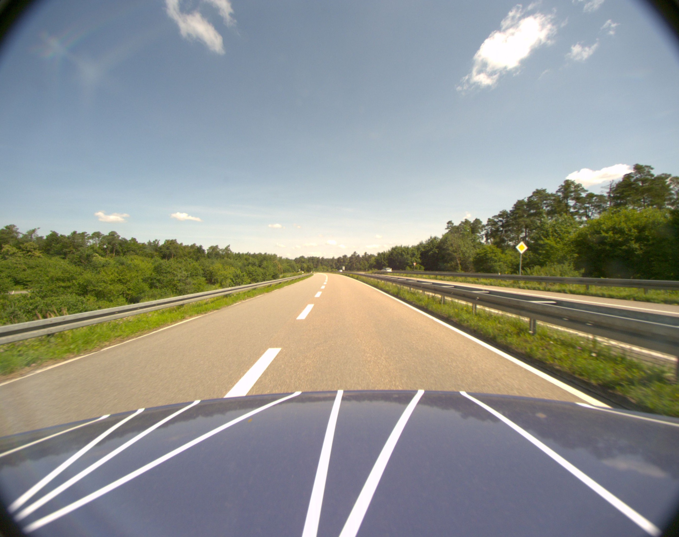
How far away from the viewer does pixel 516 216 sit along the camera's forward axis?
63.1 meters

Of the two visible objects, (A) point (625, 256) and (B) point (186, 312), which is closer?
(B) point (186, 312)

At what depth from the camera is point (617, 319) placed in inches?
257

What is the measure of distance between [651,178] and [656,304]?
1986 inches

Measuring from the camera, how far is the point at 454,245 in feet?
201

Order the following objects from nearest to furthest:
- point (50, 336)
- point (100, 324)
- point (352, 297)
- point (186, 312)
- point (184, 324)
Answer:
point (50, 336), point (100, 324), point (184, 324), point (186, 312), point (352, 297)

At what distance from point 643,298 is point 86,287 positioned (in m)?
56.1

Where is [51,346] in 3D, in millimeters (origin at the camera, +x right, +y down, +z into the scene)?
(-5770, 1497, 4758)

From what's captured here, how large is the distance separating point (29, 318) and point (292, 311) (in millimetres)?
25050

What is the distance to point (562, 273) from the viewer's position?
15053 mm

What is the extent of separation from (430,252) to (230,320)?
69.2m

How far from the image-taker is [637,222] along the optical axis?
23.6 meters

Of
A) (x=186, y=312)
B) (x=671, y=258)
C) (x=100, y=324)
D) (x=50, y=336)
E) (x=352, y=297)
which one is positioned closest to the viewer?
(x=50, y=336)

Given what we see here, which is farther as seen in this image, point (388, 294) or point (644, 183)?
point (644, 183)

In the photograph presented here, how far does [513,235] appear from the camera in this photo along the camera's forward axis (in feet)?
236

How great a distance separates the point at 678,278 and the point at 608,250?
489 centimetres

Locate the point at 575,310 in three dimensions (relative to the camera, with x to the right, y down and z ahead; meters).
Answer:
(7.69, 1.29, 7.82)

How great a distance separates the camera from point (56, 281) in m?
36.7

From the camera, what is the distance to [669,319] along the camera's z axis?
6.23 metres

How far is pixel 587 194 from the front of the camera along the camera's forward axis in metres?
59.1

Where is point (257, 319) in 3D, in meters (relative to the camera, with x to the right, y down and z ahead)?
(-2.92, 1.71, 8.41)

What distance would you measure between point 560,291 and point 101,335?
17719 mm

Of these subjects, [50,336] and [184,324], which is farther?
[184,324]
